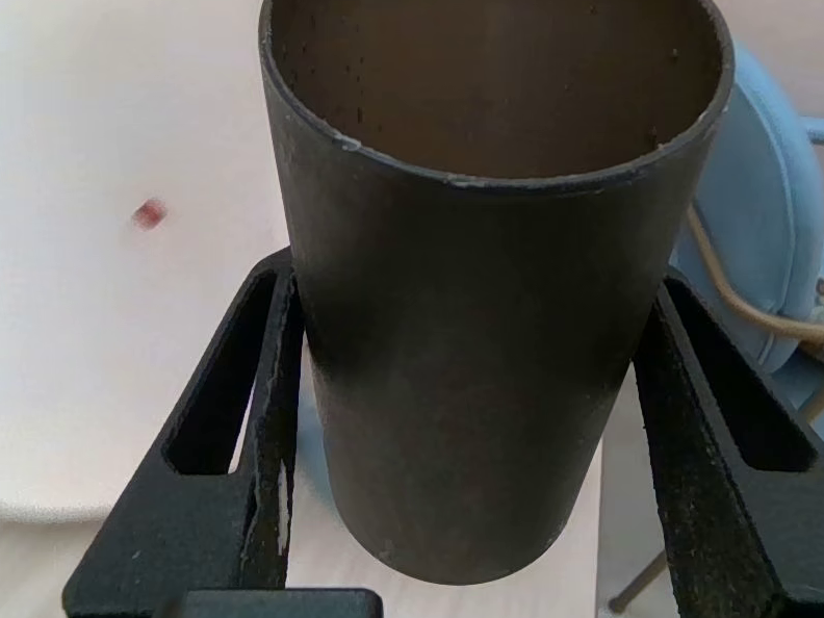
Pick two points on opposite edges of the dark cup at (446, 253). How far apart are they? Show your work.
True span: about 6.0 cm
Endpoints: (297, 275), (681, 221)
Apparent span = sqrt((681 - 297)^2 + (275 - 221)^2) = 388 px
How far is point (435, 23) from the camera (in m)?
0.14
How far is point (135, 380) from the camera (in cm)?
24.2
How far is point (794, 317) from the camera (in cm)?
73.6
